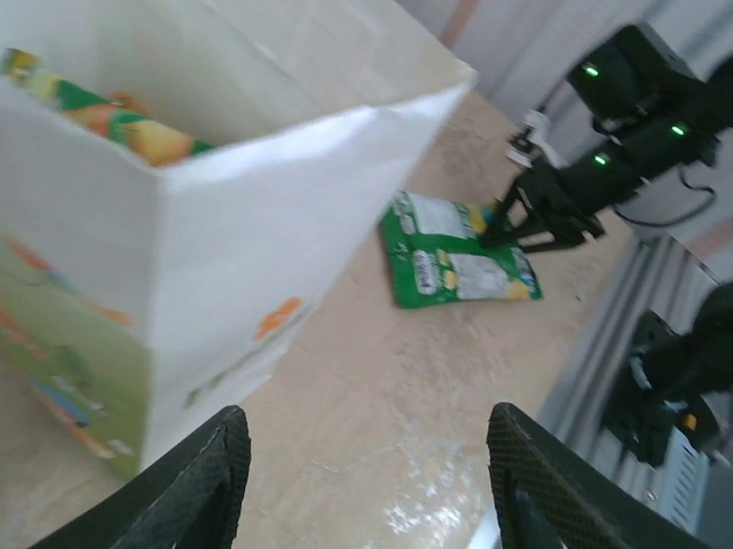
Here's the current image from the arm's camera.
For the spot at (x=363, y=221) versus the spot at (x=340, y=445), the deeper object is the spot at (x=340, y=445).
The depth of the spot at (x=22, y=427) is 26.0 centimetres.
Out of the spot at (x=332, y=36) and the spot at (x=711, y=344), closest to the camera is the spot at (x=332, y=36).
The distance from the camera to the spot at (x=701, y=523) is 41.7 centimetres.
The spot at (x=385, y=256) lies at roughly 44.0 centimetres from the camera.
